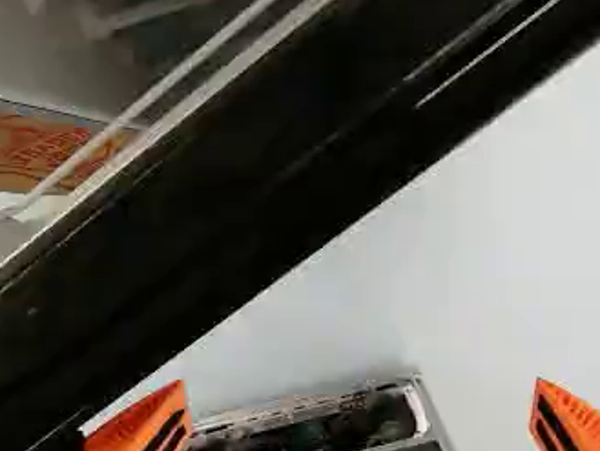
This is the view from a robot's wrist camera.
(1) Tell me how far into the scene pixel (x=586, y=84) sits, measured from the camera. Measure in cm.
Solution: 82.7
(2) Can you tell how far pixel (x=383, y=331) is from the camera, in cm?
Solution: 89.6
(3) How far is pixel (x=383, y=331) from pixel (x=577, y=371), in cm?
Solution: 45.1
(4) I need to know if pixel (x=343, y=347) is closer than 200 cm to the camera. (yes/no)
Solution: yes
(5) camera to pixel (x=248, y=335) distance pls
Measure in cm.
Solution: 92.3
